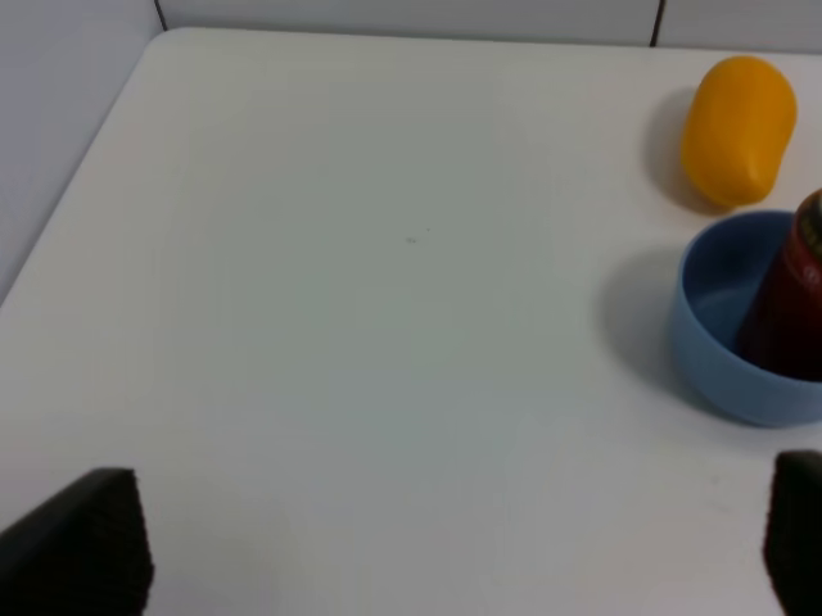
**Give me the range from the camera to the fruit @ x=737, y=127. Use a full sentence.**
In this image, the depth of the fruit @ x=737, y=127 is roughly 47.5 centimetres.

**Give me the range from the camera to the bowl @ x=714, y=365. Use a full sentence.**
In this image, the depth of the bowl @ x=714, y=365 is roughly 38.5 centimetres.

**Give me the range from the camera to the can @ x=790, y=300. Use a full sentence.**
In this image, the depth of the can @ x=790, y=300 is roughly 36.6 centimetres.

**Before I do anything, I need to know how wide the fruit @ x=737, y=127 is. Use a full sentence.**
The fruit @ x=737, y=127 measures 6.2 centimetres across.

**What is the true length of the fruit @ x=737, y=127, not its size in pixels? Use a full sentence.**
Measured end to end, the fruit @ x=737, y=127 is approximately 10.1 centimetres.

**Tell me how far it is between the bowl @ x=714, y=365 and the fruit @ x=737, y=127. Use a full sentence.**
The Euclidean distance from the bowl @ x=714, y=365 to the fruit @ x=737, y=127 measures 17.1 centimetres.

